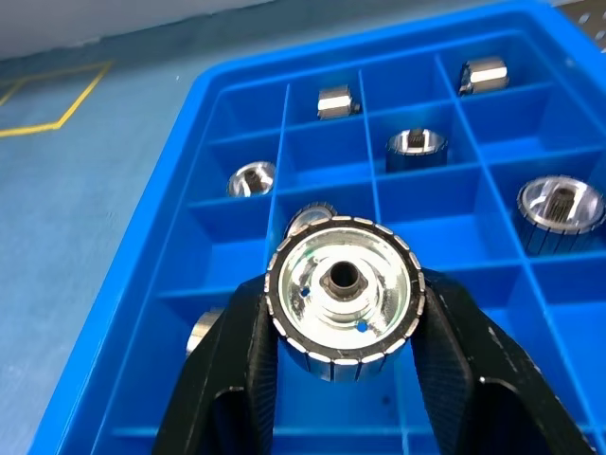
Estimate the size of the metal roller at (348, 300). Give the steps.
Physical span ≈ 3.8 cm
Endpoints: (286, 238), (398, 350)
Span in the image = √((398 - 286)² + (350 - 238)²) = 158 px
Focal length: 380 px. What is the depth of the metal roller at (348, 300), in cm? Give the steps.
Depth = focal length × physical span / span in the image = 380 × 3.8 / 158 = 9.1 cm
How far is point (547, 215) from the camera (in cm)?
15.7
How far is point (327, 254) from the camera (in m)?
0.098
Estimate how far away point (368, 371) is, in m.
0.085
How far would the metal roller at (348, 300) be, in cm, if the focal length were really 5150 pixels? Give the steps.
Depth = focal length × physical span / span in the image = 5150 × 3.8 / 158 = 123.9 cm
